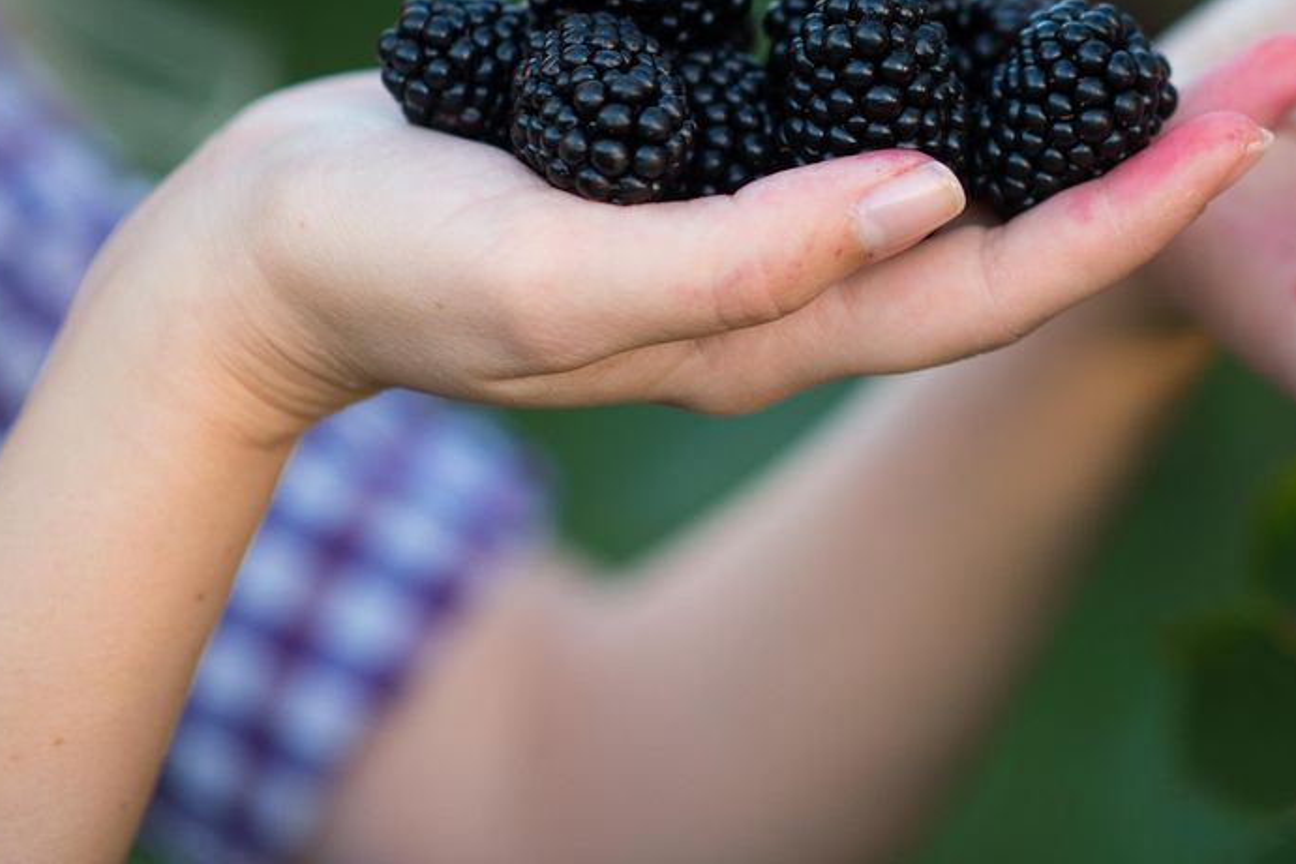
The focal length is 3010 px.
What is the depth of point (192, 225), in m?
0.395
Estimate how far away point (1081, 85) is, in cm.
40.2
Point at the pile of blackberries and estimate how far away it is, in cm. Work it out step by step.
Pixel: (824, 77)
Endpoints: (385, 30), (1169, 77)
Apparent size = √((1169 − 385)² + (77 − 30)²) = 785 px
Physical size ≈ 10.6 cm
Distance from the camera = focal length × physical size / apparent size = 3010 × 10.6 / 785 = 40.6 cm
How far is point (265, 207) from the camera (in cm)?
38.3
